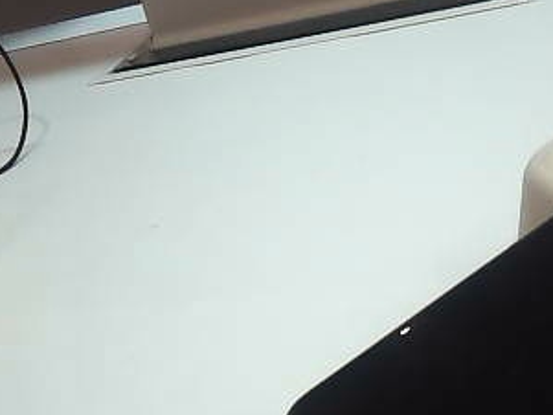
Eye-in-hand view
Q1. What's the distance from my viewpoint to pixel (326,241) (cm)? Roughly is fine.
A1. 42

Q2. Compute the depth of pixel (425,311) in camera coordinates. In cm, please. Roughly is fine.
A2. 27

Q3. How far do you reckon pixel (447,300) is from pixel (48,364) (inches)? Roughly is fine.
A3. 9

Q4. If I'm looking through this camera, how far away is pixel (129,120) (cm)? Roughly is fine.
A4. 67

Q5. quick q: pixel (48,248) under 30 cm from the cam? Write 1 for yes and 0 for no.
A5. 0

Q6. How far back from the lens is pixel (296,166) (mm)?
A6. 503

